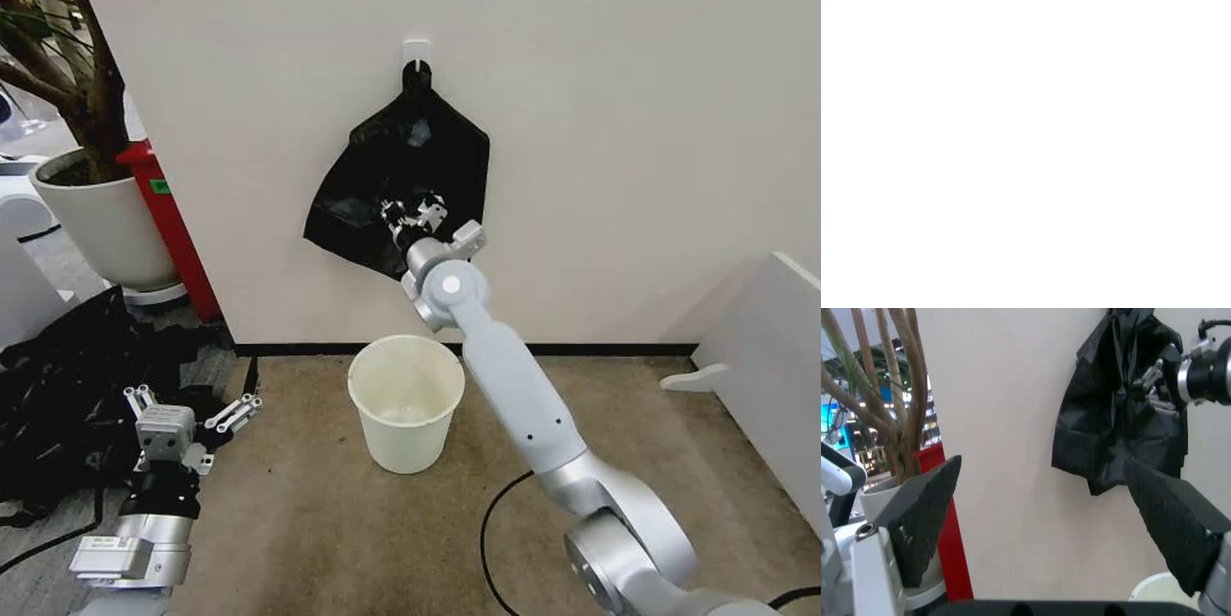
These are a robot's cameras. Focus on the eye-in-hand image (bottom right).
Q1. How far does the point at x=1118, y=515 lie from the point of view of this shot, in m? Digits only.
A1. 0.657

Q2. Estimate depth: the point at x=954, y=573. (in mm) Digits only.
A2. 848

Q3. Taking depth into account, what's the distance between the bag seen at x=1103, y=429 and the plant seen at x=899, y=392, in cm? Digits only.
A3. 95.1

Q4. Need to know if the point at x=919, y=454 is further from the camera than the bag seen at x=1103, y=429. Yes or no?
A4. Yes.

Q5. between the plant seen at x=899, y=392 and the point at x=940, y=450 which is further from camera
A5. plant seen at x=899, y=392

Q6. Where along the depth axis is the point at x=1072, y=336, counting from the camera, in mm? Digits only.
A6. 584

